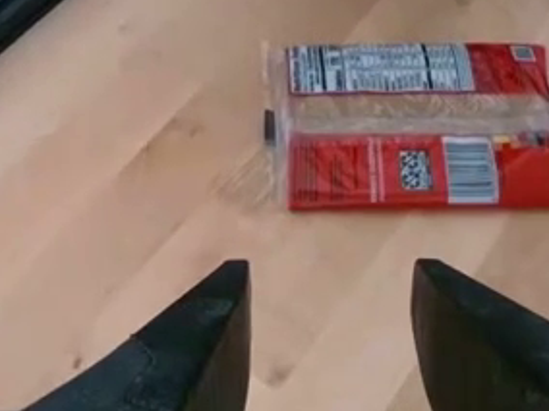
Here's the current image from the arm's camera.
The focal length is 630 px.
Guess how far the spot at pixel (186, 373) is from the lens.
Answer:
6.6 cm
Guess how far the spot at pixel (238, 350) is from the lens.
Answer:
9.0 cm
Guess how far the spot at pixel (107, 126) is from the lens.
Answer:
35.9 cm
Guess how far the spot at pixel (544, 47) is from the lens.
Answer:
37.3 cm
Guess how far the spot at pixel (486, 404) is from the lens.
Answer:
7.7 cm
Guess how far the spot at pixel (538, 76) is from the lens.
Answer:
36.4 cm
